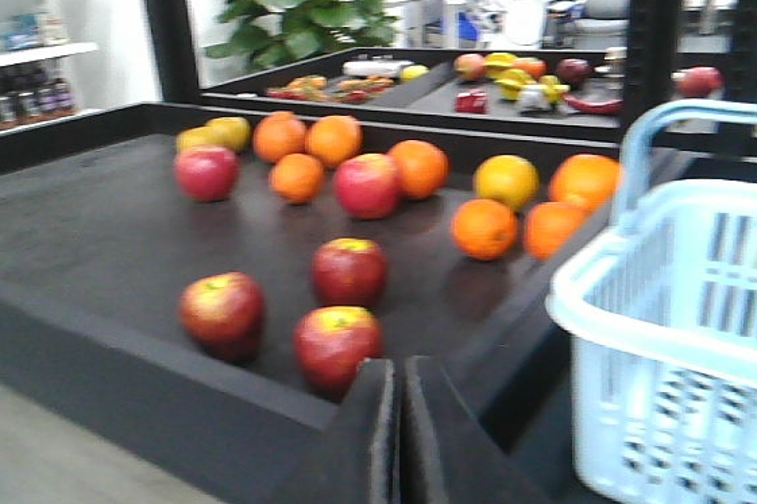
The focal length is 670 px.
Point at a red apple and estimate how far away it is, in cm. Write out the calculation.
Pixel: (367, 189)
Edge pixels: (334, 192), (398, 181)
Size in pixels = sqrt((398 - 334)^2 + (192 - 181)^2) = 65 px
Actual size ≈ 9.1 cm
Depth = focal length * actual size / size in pixels = 670 * 9.1 / 65 = 93.8 cm
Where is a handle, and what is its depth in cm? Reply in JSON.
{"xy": [661, 115], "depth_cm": 43.5}
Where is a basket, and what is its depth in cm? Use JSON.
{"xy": [691, 306], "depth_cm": 60.5}
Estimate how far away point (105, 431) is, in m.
0.61
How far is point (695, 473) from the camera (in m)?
0.39
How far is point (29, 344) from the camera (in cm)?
63.0
